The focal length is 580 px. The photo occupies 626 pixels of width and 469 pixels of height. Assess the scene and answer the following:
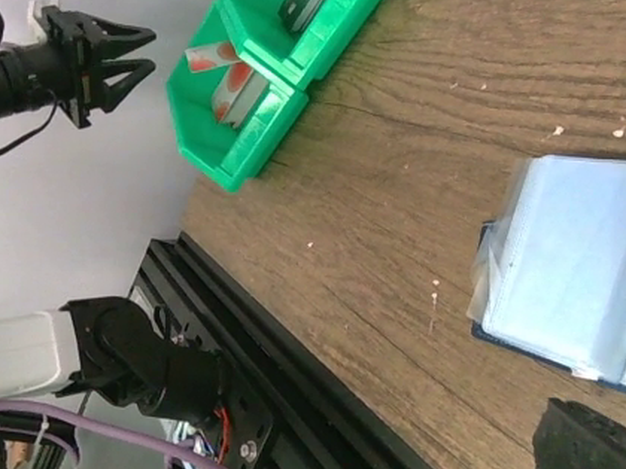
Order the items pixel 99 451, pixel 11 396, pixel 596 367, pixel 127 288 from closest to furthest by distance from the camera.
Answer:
1. pixel 596 367
2. pixel 11 396
3. pixel 99 451
4. pixel 127 288

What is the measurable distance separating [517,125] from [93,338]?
1.073 feet

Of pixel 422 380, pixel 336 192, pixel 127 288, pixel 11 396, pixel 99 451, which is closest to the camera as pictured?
pixel 422 380

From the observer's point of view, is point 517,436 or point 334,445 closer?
point 517,436

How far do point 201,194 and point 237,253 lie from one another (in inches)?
5.57

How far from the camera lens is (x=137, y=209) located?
2.456 ft

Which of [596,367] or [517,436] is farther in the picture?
[517,436]

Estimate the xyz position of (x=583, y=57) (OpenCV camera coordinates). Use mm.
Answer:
(147, -97, 330)

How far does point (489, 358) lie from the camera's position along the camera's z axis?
321 mm

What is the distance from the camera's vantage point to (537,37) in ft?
1.175

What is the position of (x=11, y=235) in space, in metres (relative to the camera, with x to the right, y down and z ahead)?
(-0.370, 0.002, 0.679)

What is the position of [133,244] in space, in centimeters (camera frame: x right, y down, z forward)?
(-24.1, 1.4, 76.2)

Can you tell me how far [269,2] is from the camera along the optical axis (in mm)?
613

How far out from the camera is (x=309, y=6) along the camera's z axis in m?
0.576

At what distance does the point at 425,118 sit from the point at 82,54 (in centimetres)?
29.8

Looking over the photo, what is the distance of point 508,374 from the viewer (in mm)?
310

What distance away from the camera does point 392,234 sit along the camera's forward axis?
16.04 inches

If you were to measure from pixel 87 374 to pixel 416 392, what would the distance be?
23.4 cm

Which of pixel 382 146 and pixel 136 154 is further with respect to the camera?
pixel 136 154

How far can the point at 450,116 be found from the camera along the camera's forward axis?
1.299 feet

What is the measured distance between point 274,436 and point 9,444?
0.772 m

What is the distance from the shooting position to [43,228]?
696 millimetres

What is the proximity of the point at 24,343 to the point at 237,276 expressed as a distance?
213 mm
